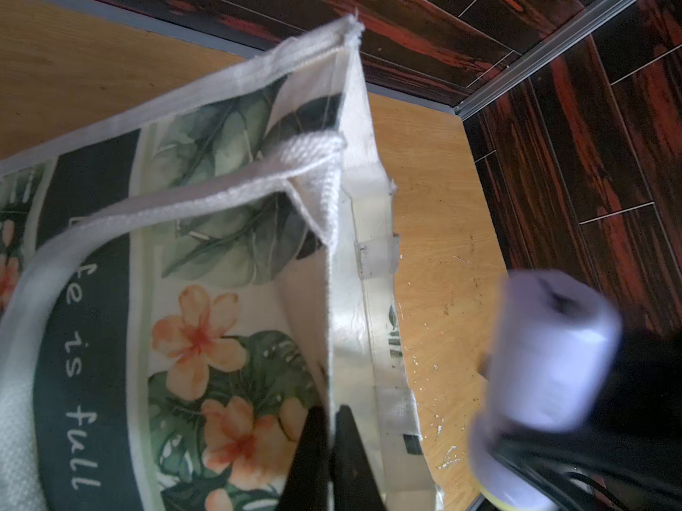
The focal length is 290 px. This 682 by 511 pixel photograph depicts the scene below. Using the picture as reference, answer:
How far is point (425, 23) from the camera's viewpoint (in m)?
0.499

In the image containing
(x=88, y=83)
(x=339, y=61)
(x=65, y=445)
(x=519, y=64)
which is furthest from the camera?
(x=519, y=64)

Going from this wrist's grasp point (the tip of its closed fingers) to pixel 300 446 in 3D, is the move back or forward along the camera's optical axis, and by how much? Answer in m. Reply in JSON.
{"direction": "back", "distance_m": 0.021}

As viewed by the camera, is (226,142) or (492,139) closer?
(226,142)

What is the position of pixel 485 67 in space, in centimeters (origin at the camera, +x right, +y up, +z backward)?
(32.7, 40.2, -68.1)

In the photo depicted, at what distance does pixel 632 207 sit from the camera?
1.979ft

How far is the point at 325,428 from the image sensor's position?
0.257 ft

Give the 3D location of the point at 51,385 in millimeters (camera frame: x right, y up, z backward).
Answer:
(-135, -56, -124)

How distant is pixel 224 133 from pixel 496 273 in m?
0.759

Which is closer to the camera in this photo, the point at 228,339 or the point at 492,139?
the point at 228,339

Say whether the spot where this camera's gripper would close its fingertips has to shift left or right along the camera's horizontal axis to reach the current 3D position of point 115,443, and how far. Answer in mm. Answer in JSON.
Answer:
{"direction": "left", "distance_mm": 91}

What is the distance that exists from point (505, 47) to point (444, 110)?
17.2 centimetres

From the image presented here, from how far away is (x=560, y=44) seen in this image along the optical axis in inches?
25.14

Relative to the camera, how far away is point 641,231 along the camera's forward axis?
0.600 m

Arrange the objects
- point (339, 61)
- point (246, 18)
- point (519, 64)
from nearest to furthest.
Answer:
point (339, 61), point (246, 18), point (519, 64)

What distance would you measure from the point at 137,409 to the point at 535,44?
889 millimetres

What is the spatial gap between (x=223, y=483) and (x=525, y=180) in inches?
32.94

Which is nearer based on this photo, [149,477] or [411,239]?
[149,477]

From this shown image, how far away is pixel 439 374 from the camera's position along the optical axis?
515 mm

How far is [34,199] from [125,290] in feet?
0.323

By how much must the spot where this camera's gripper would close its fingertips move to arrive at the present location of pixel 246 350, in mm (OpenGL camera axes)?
(-31, 16, -15)

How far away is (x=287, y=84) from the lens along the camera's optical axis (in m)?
0.108

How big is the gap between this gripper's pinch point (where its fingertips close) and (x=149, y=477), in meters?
0.082

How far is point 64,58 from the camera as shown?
0.278m

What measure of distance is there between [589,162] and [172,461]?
2.738 feet

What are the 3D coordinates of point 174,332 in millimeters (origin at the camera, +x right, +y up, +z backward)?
(-70, -30, -115)

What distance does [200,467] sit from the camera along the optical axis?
10.8 centimetres
